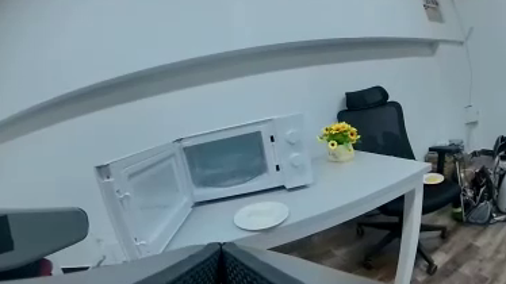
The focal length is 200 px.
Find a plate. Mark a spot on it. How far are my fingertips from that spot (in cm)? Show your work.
Where the fingertips would meet: at (211, 235), depth: about 10.7 cm
Plate: at (260, 215), depth: about 53.8 cm
Ahead = object depth - fingertip depth = 53.8 - 10.7 = 43.1 cm
Right of the fingertips: about 10.7 cm
Down from the fingertips: about 15.7 cm
Total distance = sqrt(ahead^2 + right^2 + down^2) = sqrt(43.1^2 + 10.7^2 + 15.7^2) = 47.1 cm
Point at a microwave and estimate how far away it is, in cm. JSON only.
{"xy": [149, 190], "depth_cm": 48.2}
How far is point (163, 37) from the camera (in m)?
1.24
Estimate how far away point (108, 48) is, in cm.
121.3
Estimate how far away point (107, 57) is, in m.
1.22
